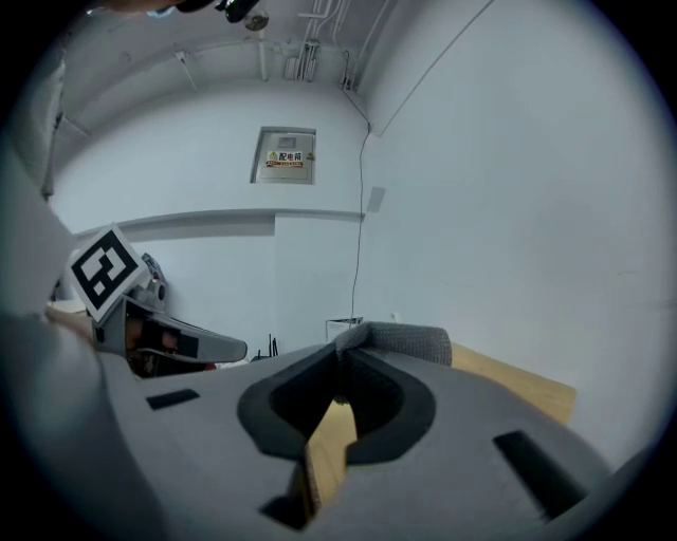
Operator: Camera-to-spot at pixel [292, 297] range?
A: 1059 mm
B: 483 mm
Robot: A
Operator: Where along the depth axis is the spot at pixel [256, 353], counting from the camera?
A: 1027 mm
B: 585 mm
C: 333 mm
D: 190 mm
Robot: A
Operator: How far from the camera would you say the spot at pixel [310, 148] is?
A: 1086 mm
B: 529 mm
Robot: A
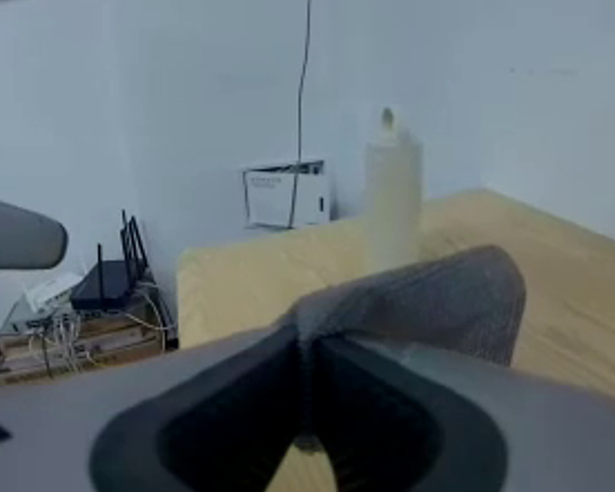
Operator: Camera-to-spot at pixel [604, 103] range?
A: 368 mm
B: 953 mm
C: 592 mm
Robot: A
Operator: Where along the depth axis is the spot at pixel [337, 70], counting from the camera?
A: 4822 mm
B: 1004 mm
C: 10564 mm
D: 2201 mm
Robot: B
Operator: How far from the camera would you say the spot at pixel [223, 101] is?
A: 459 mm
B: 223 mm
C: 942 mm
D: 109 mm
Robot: C
